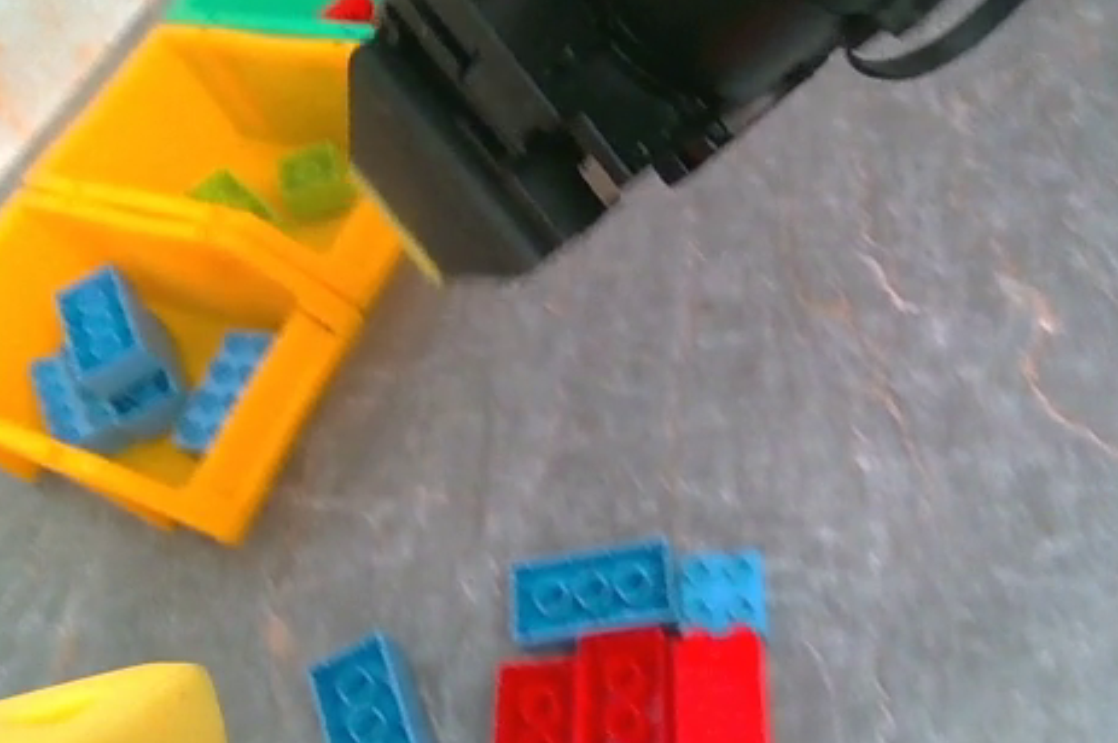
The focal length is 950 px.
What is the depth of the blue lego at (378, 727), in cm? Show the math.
Physical size ≈ 3.6 cm
Edge pixels: (327, 741), (422, 716)
Size in pixels = √((422 - 327)² + (741 - 716)²) = 98 px
Distance = focal length × physical size / size in pixels = 950 × 3.6 / 98 = 34.9 cm
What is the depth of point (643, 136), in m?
0.190
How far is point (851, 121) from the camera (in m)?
0.502
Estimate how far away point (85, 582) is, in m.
0.431
